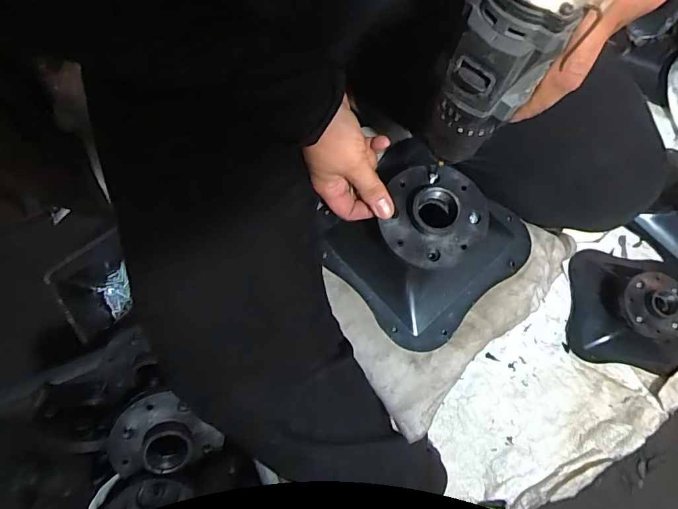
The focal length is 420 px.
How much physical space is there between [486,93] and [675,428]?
0.704 meters

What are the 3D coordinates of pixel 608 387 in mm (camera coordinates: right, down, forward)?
(414, 203, 637)

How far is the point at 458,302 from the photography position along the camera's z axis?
0.413 meters

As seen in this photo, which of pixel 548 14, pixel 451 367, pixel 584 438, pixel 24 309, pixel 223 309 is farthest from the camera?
pixel 24 309

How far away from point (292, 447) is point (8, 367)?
2.130 ft

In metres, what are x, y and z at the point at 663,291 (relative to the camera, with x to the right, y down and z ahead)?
(0.471, 0.053, 0.603)

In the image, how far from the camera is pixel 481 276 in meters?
0.419

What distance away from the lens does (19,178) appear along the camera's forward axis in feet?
1.840

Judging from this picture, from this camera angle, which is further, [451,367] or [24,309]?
[24,309]

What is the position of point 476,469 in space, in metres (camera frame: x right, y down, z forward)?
(0.205, 0.320, 0.620)

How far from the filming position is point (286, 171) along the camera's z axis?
32.7cm

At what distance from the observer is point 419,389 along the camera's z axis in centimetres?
39.7

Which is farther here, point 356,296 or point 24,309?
point 24,309

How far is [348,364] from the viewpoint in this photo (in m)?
0.340

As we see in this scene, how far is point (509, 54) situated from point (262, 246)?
8.21 inches

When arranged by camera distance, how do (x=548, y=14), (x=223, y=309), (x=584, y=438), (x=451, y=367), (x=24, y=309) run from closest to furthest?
(x=548, y=14) → (x=223, y=309) → (x=451, y=367) → (x=584, y=438) → (x=24, y=309)

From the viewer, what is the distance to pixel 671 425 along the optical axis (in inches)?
25.32

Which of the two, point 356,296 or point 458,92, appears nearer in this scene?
point 458,92

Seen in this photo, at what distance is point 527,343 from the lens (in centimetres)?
66.2

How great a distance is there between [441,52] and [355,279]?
0.239 meters

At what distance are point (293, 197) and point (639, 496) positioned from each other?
2.248 feet

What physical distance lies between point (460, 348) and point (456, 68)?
27.5 cm

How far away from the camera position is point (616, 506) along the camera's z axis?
0.613m
